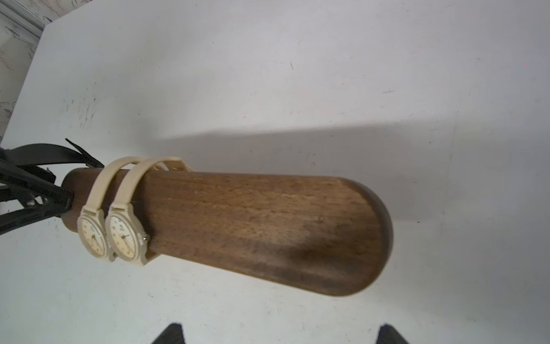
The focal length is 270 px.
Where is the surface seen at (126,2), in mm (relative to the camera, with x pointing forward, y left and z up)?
(479, 257, 270)

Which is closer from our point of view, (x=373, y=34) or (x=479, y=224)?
(x=479, y=224)

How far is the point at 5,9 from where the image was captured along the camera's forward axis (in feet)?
1.932

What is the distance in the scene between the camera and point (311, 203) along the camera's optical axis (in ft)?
0.395

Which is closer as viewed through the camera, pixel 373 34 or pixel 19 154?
pixel 19 154

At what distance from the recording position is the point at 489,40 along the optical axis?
19.9 centimetres

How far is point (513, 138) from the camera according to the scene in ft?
0.568

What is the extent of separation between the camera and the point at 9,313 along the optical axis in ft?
1.145

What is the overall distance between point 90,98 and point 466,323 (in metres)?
0.525

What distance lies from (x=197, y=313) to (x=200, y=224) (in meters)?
0.121

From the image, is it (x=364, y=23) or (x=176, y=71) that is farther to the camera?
(x=176, y=71)

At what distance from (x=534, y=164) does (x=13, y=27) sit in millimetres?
909

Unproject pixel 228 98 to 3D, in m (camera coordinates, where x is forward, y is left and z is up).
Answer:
(0.295, 0.050, 0.073)

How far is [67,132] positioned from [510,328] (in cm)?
55.7

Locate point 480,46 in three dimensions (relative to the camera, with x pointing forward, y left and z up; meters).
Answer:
(0.200, -0.148, 0.084)

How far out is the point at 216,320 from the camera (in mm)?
220

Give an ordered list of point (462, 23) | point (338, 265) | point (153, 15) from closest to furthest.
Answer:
point (338, 265), point (462, 23), point (153, 15)

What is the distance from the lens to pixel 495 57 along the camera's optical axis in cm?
19.3

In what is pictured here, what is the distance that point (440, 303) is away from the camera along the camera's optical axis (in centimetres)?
16.1

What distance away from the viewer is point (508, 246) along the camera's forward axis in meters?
0.156

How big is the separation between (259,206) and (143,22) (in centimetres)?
42.3

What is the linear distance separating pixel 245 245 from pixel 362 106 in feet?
0.496

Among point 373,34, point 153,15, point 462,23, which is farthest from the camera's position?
point 153,15
